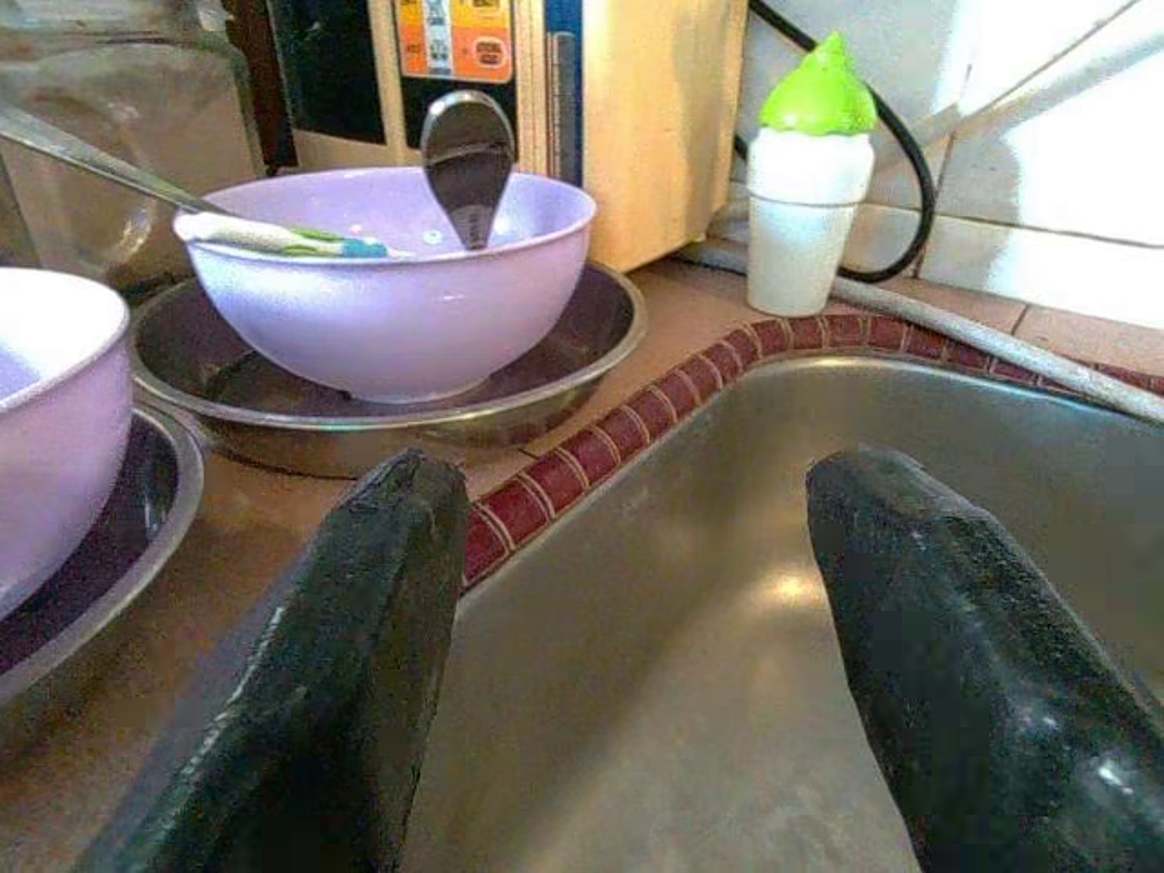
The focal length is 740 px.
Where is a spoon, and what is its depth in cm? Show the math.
Pixel: (466, 160)
Endpoints: (424, 169), (511, 169)
Apparent size = 511 − 424 = 87 px
Actual size ≈ 3.0 cm
Depth = focal length × actual size / apparent size = 740 × 3.0 / 87 = 25.5 cm
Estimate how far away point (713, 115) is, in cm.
36.8
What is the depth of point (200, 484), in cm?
16.4
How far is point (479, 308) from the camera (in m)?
0.225
